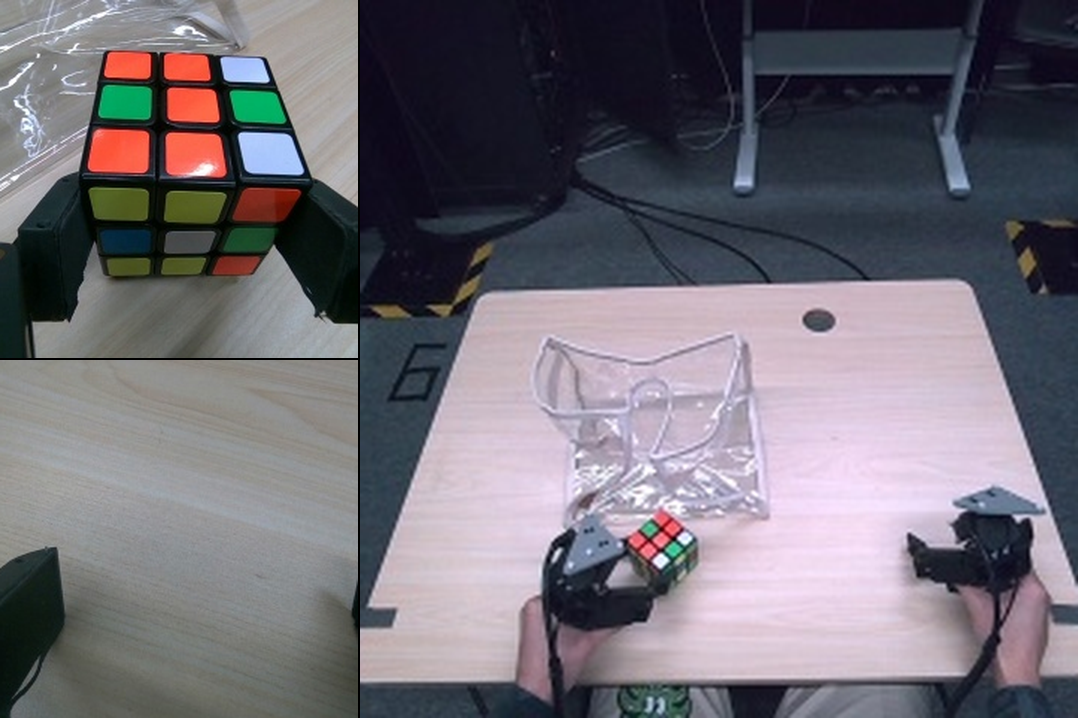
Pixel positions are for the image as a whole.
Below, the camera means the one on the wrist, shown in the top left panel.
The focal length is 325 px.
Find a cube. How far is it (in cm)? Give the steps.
Location: (193, 149)
Opposite edges: (81, 164), (306, 164)
Span in pixels = 306 - 81 = 225 px
Actual span ≈ 5.3 cm
Depth = focal length * actual span / span in pixels = 325 * 5.3 / 225 = 7.7 cm
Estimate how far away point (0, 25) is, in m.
0.204
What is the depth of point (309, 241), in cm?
7.7
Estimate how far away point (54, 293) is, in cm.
6.8
